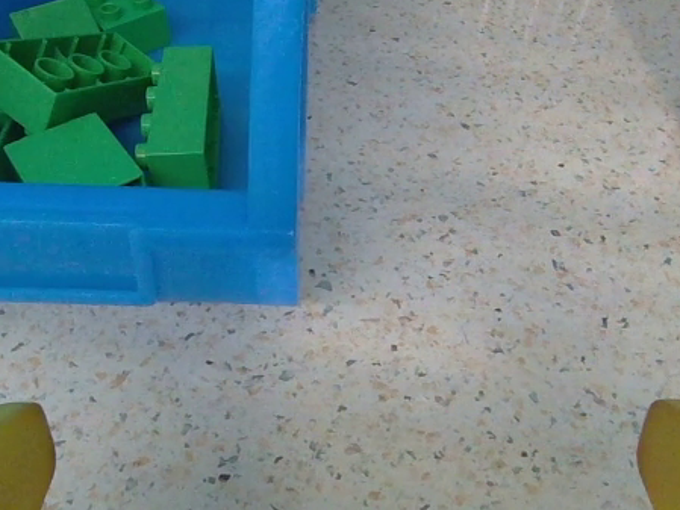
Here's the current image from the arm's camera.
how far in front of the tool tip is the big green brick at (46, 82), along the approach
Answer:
133 millimetres forward.
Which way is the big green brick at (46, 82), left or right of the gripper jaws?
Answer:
It's left for the big green brick at (46, 82).
